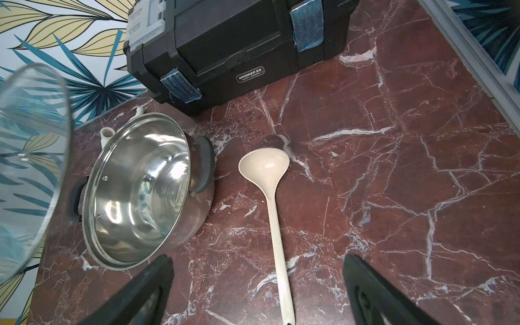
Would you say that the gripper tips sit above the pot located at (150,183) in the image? No
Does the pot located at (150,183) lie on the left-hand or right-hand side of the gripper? Left
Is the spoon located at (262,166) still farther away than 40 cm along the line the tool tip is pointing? No
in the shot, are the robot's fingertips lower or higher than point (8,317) Higher
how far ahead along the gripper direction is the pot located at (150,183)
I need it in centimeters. About 31.6 cm
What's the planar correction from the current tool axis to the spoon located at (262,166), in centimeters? Right: 1.1 cm, down: 7.2 cm
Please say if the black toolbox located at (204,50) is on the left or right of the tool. Left
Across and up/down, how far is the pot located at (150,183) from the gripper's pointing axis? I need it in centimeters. Left: 26.2 cm, down: 16.3 cm
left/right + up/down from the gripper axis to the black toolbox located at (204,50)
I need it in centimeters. Left: 8.9 cm, up: 10.4 cm
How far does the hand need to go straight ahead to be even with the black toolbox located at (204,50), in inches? About 11.6 in
